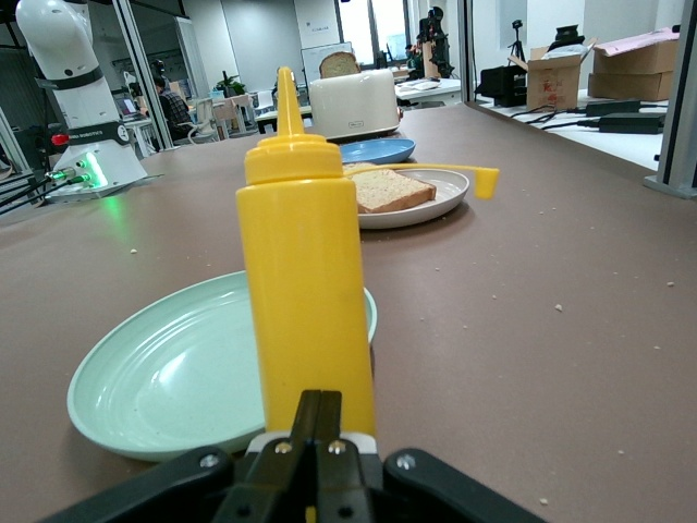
the slice at pixel (x=383, y=191) sideways correction = 6 cm right
fingertip-to-plate at pixel (x=168, y=386) distance = 15 cm
the slice at pixel (x=383, y=191) ahead of fingertips along the gripper's axis = 39 cm
tip-to-yellow plastic squeeze bottle at pixel (x=296, y=204) offset = 1 cm left / 8 cm up / 3 cm back
